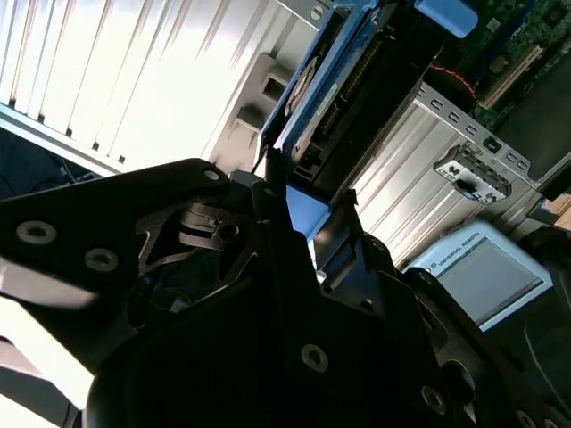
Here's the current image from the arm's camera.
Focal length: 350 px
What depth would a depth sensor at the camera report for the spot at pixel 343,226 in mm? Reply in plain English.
135 mm from the camera.
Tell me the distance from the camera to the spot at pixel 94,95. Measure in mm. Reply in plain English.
Estimated at 480 mm.
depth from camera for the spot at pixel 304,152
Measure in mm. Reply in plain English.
Depth: 136 mm.
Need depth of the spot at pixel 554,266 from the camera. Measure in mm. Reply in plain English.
About 560 mm from the camera.
